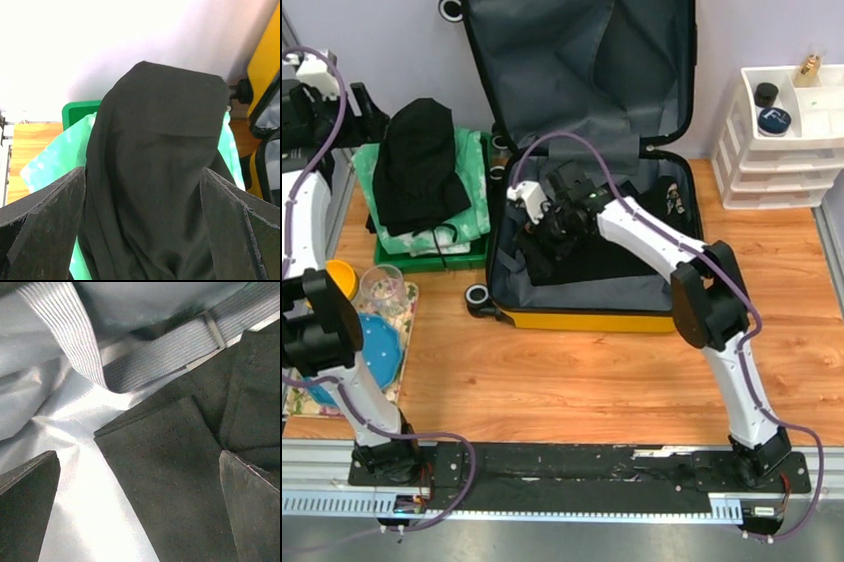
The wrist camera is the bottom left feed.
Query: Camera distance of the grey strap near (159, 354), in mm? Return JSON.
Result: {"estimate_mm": 182}
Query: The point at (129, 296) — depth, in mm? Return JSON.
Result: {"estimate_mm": 128}
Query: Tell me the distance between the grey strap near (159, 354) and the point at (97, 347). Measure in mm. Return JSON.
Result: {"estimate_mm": 56}
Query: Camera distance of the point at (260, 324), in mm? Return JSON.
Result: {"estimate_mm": 174}
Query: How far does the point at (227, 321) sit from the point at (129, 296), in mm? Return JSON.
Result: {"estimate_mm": 78}
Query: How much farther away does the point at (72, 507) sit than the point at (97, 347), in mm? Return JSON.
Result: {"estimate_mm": 74}
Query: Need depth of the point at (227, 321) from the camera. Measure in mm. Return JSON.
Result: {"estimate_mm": 178}
